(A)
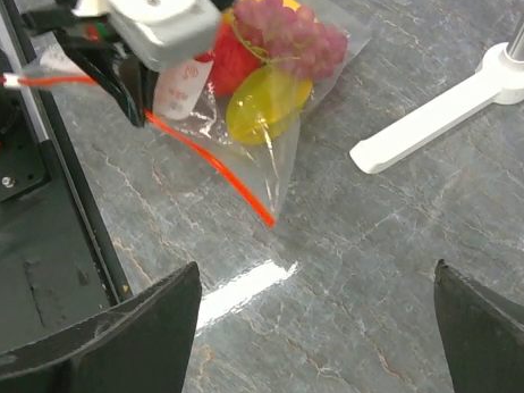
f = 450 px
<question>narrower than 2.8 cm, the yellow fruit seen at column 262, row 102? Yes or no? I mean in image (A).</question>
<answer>no</answer>
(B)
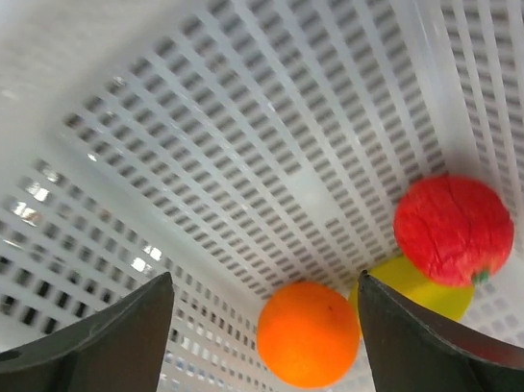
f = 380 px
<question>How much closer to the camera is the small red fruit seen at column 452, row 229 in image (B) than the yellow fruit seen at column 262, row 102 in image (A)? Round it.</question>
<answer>21 cm</answer>
